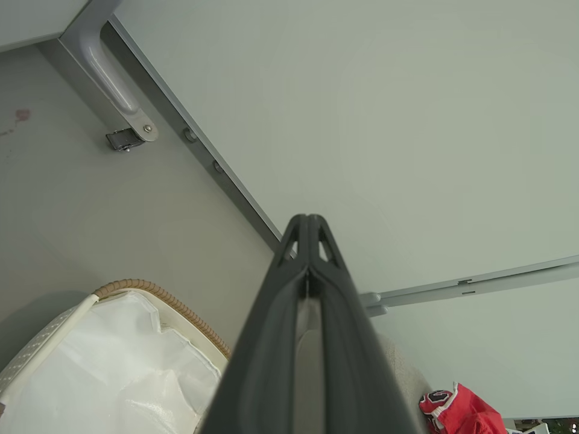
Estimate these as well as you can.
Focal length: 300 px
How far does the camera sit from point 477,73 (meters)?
0.468 m.

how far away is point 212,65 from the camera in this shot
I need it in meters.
0.558 m.

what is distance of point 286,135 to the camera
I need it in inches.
24.5 in.

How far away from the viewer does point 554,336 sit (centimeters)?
85.8 cm.

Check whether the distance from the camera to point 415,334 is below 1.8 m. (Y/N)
Y.

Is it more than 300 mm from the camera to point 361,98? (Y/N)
Y.

